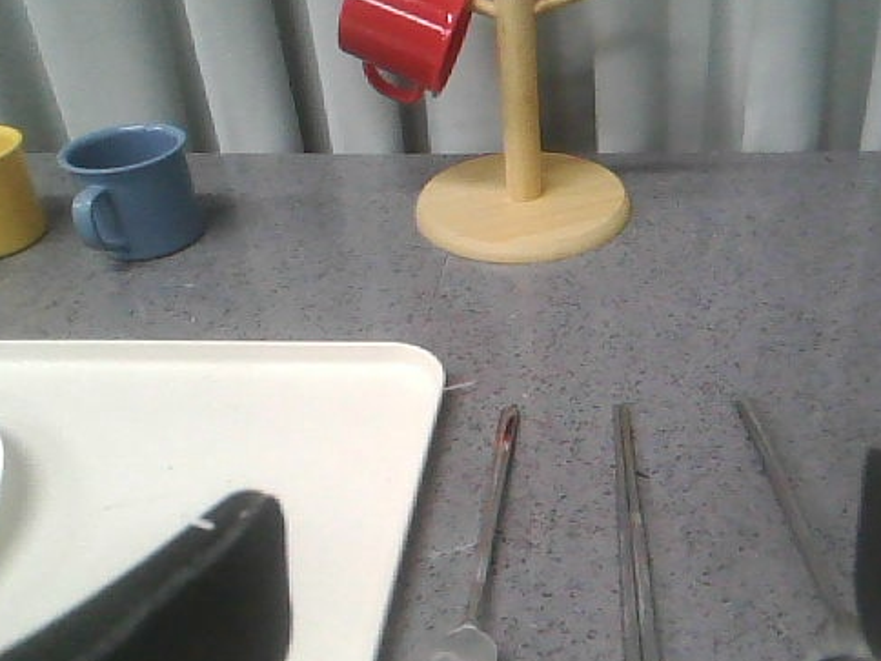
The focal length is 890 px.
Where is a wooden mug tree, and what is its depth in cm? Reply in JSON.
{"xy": [523, 204], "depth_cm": 61.7}
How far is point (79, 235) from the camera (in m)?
0.62
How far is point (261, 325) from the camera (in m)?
0.52
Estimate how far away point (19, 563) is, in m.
0.37
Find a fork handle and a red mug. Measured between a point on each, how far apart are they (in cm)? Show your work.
Fork handle: at (506, 425), depth ≈ 44.3 cm
Red mug: at (406, 13), depth ≈ 54.6 cm
Difference in the image plane ≈ 24.5 cm
Depth difference = 54.6 − 44.3 = 10.3 cm
Total distance = √(difference in the image plane² + depth difference²) = √(24.5² + 10.3²) = 26.6 cm
